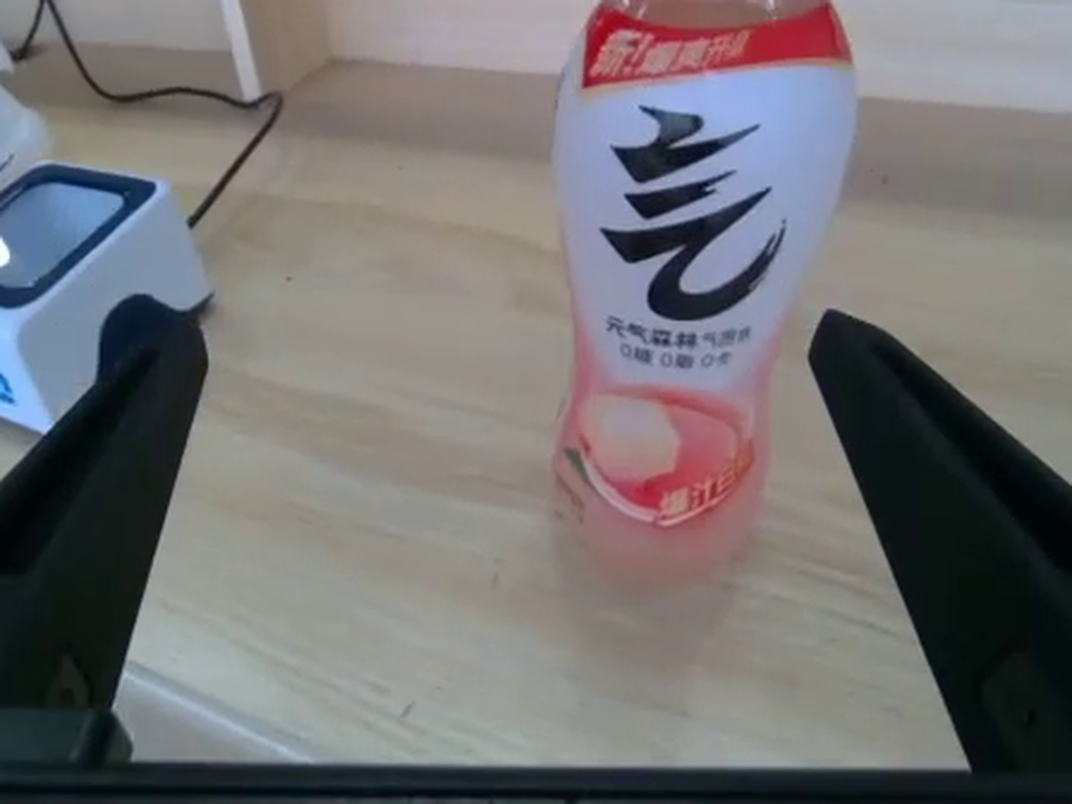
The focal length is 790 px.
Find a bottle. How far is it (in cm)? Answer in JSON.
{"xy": [707, 111], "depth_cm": 13.5}
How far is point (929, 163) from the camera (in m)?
0.437
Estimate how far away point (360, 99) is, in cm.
58.0
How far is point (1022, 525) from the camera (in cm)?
8.4
